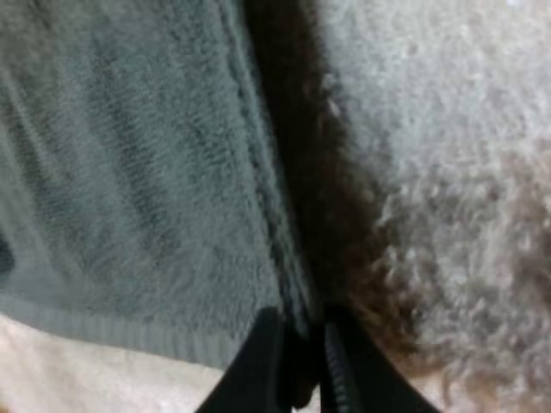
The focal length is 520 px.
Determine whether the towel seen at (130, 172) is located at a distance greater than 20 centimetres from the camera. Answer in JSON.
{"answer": false}
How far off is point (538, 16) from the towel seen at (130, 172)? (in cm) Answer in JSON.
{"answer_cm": 11.4}
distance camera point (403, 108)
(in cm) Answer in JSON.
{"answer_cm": 9.7}
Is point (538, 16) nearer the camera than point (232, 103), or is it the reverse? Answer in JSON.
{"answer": "point (538, 16)"}
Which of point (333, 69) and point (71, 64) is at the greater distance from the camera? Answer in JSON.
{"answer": "point (71, 64)"}
